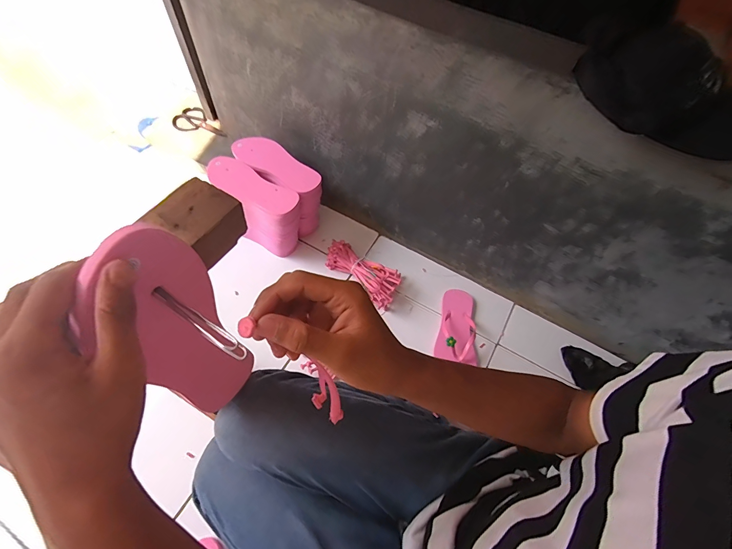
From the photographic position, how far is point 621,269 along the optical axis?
660mm

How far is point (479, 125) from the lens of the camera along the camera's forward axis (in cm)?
60.1

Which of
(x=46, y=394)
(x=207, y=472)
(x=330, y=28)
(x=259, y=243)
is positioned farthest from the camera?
(x=259, y=243)

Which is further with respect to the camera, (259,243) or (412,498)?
(259,243)

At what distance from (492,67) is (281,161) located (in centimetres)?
50.1

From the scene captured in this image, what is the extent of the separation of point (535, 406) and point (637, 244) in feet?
1.44

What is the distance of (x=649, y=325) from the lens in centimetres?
69.3

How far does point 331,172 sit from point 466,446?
69.0 centimetres

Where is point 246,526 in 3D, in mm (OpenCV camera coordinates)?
(-149, 315, 440)

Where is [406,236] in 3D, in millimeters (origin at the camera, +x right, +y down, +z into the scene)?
(107, -99, 921)

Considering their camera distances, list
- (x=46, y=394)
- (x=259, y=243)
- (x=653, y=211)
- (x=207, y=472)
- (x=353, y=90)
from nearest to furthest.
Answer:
(x=46, y=394)
(x=207, y=472)
(x=653, y=211)
(x=353, y=90)
(x=259, y=243)

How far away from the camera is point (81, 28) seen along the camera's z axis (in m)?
1.53

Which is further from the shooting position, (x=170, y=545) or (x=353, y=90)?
(x=353, y=90)

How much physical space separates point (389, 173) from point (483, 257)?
0.967 feet

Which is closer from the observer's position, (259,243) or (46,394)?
(46,394)

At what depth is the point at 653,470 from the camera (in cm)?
21.4

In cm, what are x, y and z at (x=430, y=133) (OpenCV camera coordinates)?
(12.3, -26.8, 67.0)

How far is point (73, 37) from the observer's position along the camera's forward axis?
1.54 metres

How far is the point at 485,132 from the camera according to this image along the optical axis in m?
0.60

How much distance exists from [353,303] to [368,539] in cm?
35.6

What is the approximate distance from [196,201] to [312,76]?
546 mm

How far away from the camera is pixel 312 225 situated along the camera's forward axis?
91.3 cm

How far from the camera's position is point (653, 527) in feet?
0.63
